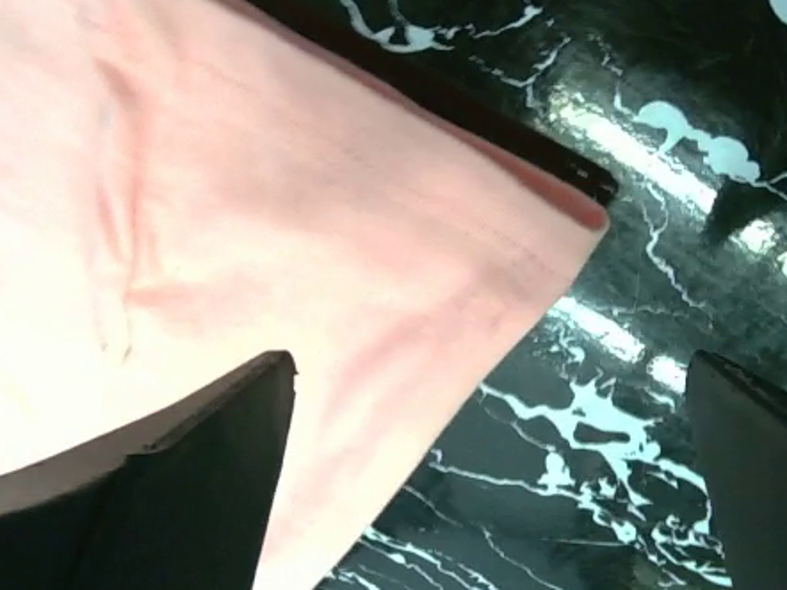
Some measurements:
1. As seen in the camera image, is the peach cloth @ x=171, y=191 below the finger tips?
no
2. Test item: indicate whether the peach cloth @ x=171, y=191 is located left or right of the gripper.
left
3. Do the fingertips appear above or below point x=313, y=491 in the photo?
above
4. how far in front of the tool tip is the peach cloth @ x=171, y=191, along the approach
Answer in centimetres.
5.8 cm
